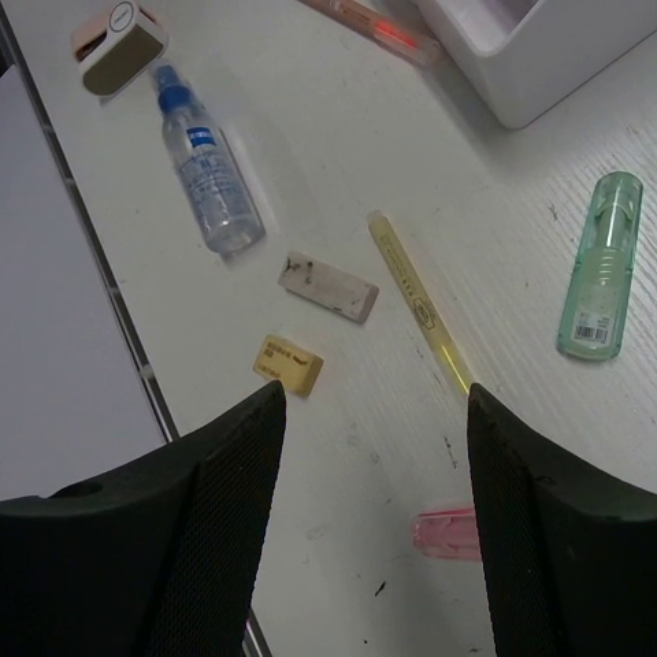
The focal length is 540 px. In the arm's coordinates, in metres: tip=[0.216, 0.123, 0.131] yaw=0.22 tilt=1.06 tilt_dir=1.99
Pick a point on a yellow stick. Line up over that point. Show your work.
Yellow stick: pixel (420, 299)
Spot straight below the gripper: (469, 402)
Gap right in the image ≈ -0.021 m
Gap up in the image ≈ 0.051 m
Image right, in the arm's axes = (cos(yaw), sin(yaw)) = (cos(0.22), sin(0.22)) = (0.976, 0.218)
Image up, in the arm's axes = (-sin(yaw), cos(yaw)) = (-0.218, 0.976)
Move = gap right · image right + gap up · image up = -0.021 · (0.976, 0.218) + 0.051 · (-0.218, 0.976) = (-0.032, 0.045) m
Target = tip + move = (0.216, 0.123) + (-0.032, 0.045) = (0.184, 0.168) m
Distance to move = √((-0.032)² + 0.045²) = 0.055 m
Lined up to begin with (within 0.02 m)? 0.055 ≥ 0.02, so no
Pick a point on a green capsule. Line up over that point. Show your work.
Green capsule: pixel (598, 284)
Spot straight below the gripper: (469, 402)
Gap right in the image ≈ 0.062 m
Gap up in the image ≈ 0.051 m
Image right, in the arm's axes = (cos(yaw), sin(yaw)) = (cos(0.22), sin(0.22)) = (0.976, 0.218)
Image up, in the arm's axes = (-sin(yaw), cos(yaw)) = (-0.218, 0.976)
Move = gap right · image right + gap up · image up = 0.062 · (0.976, 0.218) + 0.051 · (-0.218, 0.976) = (0.049, 0.063) m
Target = tip + move = (0.216, 0.123) + (0.049, 0.063) = (0.265, 0.186) m
Distance to move = √(0.049² + 0.063²) = 0.080 m
Lined up to begin with (within 0.02 m)? 0.080 ≥ 0.02, so no
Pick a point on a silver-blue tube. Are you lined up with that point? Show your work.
Silver-blue tube: pixel (210, 171)
Spot straight below the gripper: (469, 402)
Gap right in the image ≈ -0.140 m
Gap up in the image ≈ 0.128 m
Image right, in the arm's axes = (cos(yaw), sin(yaw)) = (cos(0.22), sin(0.22)) = (0.976, 0.218)
Image up, in the arm's axes = (-sin(yaw), cos(yaw)) = (-0.218, 0.976)
Move = gap right · image right + gap up · image up = -0.140 · (0.976, 0.218) + 0.128 · (-0.218, 0.976) = (-0.165, 0.094) m
Target = tip + move = (0.216, 0.123) + (-0.165, 0.094) = (0.051, 0.217) m
Distance to move = √((-0.165)² + 0.094²) = 0.190 m
Lined up (within 0.02 m)? 0.190 ≥ 0.02, so no
